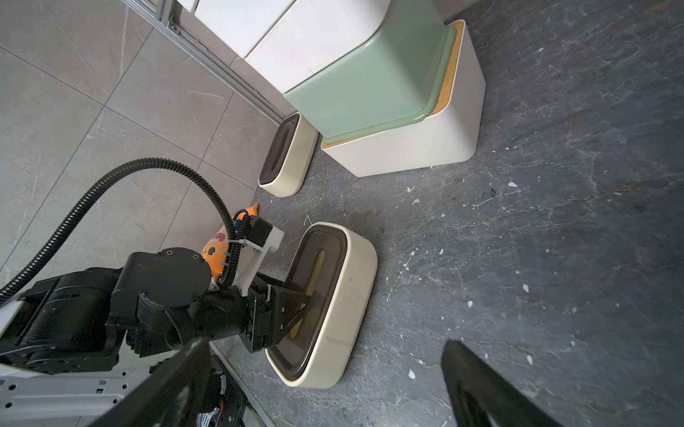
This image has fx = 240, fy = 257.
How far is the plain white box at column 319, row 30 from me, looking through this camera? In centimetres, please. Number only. 21.2
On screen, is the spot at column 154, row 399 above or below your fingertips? below
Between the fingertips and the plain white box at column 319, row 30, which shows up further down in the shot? the fingertips
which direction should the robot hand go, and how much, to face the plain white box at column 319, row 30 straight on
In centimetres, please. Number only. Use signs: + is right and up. [-1.1, +12.9]
